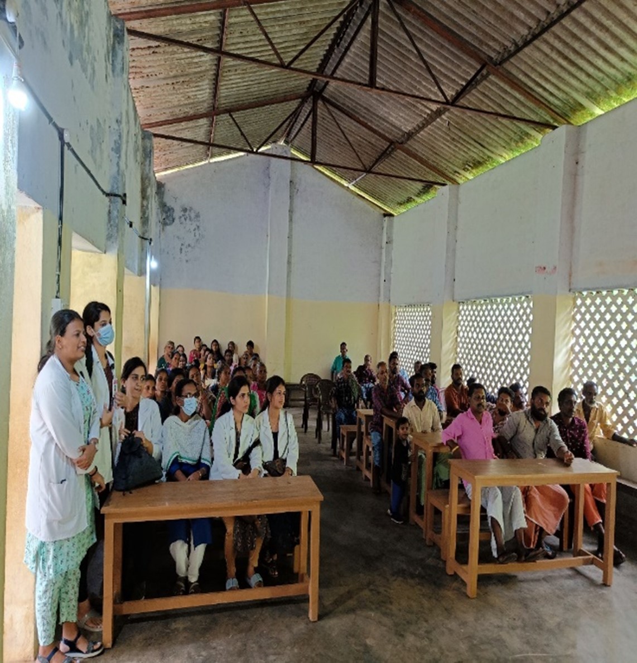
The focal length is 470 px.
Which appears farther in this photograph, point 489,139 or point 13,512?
point 489,139

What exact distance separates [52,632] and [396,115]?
735 cm

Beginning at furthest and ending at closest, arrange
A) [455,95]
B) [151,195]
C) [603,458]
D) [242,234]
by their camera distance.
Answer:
[242,234], [151,195], [455,95], [603,458]

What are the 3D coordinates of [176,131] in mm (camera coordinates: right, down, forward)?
(-2268, -3194, 7449)

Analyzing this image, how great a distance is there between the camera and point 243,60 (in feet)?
15.4

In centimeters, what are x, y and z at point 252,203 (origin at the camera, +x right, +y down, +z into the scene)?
(-143, -276, 1006)

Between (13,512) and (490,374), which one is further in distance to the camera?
(490,374)

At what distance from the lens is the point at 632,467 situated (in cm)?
439

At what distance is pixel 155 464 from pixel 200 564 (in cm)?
78

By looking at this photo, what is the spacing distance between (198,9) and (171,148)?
160 inches

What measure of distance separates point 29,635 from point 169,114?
20.9ft

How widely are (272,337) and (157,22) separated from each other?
6335mm

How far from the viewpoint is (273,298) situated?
9977 mm

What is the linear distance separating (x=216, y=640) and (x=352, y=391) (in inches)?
152

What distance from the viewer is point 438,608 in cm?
295

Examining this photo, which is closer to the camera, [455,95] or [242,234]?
[455,95]

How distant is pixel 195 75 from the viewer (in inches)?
227

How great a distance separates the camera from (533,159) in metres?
5.85

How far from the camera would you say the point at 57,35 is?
2623 mm

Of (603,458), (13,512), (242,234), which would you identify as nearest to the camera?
(13,512)

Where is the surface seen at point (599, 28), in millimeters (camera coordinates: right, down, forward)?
(2558, -2755, 4238)

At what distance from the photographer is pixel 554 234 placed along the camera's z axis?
17.7 ft

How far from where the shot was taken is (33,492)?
86.7 inches
